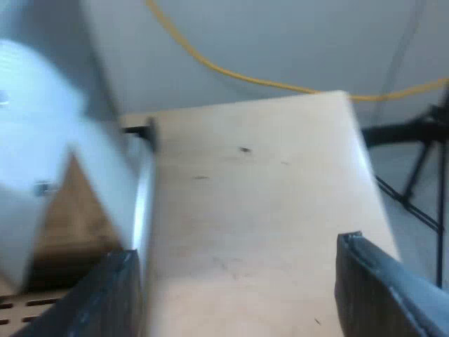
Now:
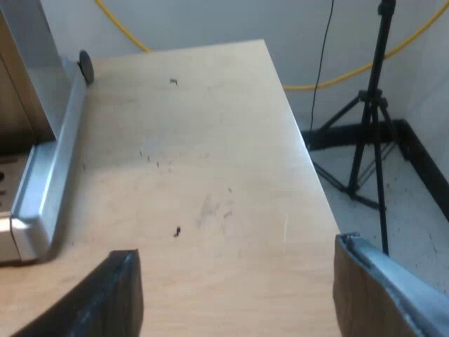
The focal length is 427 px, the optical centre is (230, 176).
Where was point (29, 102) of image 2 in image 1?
[107, 235]
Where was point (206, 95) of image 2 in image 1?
[283, 174]
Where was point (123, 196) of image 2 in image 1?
[201, 322]
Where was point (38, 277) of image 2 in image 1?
out of view
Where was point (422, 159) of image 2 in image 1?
out of view
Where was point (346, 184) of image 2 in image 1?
[399, 192]
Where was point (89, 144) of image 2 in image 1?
[159, 239]
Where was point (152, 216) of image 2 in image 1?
out of view
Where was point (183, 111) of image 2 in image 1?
[258, 197]
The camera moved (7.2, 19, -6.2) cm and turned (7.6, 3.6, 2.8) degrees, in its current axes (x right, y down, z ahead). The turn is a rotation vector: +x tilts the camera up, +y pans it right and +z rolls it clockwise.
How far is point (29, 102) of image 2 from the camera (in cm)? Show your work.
In image 1: (107, 235)
Lens distortion: small
Without the rotation = (107, 235) rotated by (-7.6, -3.6, -2.8) degrees = (78, 303)
Disparity in y = 303 - 102 = 201 px
Pixels from centre = 303 - 176 = 127 px
Depth = (focal length × move down - pixels from centre × move ahead) / disparity = (427 × 19 - 127 × (-6.2)) / 201 = (8113 - (-787.4)) / 201 = 8900.4 / 201 = 44.3 cm
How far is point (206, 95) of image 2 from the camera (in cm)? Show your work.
In image 1: (283, 174)
Lens distortion: small
Without the rotation = (283, 174) rotated by (-7.6, -3.6, -2.8) degrees = (257, 229)
Disparity in y = 229 - 95 = 134 px
Pixels from centre = 229 - 176 = 53 px
Depth = (focal length × move down - pixels from centre × move ahead) / disparity = (427 × 19 - 53 × (-6.2)) / 134 = (8113 - (-328.6)) / 134 = 8441.6 / 134 = 63.0 cm
